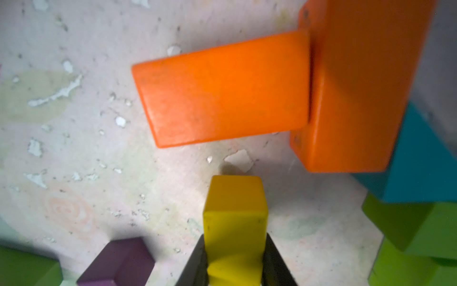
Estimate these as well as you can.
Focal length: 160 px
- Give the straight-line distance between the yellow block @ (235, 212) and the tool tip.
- roughly 0.038 metres
